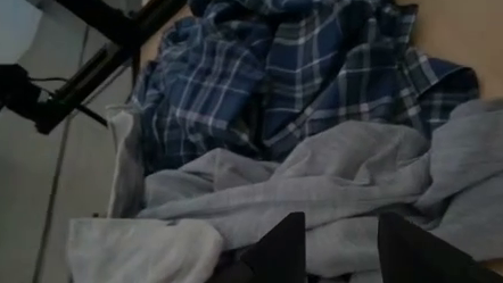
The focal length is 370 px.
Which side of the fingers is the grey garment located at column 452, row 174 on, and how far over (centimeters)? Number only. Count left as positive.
-6.4
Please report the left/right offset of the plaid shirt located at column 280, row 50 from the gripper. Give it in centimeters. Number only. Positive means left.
+3.3
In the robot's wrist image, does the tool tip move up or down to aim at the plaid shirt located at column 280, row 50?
up
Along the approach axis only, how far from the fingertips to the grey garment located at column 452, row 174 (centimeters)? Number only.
8.1
